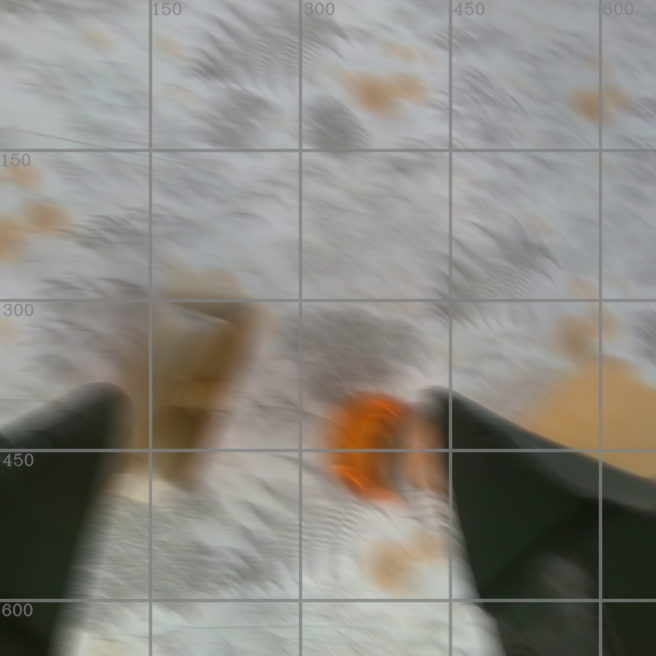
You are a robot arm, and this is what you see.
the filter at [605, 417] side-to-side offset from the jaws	0.153 m to the right.
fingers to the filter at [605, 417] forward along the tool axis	0.048 m.
